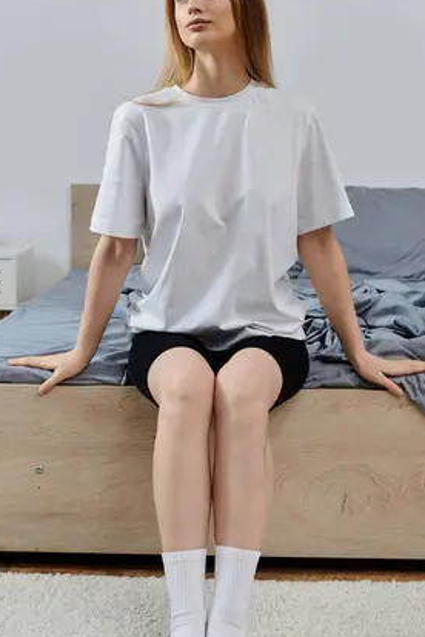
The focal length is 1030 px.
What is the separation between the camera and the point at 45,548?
2.10 metres

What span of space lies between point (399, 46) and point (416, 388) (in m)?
2.12

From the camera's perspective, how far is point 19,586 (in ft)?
6.52

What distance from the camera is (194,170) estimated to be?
1788 mm

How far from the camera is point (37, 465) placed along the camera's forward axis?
207 cm

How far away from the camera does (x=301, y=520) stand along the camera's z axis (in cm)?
207

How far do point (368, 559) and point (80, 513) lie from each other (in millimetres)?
607

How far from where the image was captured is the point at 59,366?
2016mm

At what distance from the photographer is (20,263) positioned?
3.65 metres

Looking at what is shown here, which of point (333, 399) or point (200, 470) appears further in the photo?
point (333, 399)

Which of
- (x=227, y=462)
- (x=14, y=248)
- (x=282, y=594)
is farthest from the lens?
(x=14, y=248)

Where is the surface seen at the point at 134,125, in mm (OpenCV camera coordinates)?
(-139, -345, 1826)

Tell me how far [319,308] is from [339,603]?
2.90ft

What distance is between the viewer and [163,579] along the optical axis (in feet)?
6.66

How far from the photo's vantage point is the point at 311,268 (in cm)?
192

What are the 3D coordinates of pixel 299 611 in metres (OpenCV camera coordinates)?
(0.16, 0.53, 1.89)

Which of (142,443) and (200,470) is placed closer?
(200,470)

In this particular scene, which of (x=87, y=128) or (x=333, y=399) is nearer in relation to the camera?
(x=333, y=399)

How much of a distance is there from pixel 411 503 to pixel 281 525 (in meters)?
0.26

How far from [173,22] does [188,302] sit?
52 cm

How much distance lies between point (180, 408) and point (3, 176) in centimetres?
246

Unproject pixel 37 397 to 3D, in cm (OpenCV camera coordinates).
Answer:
(-35, 16, 204)

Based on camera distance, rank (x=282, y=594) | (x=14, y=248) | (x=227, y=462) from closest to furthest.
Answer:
(x=227, y=462)
(x=282, y=594)
(x=14, y=248)
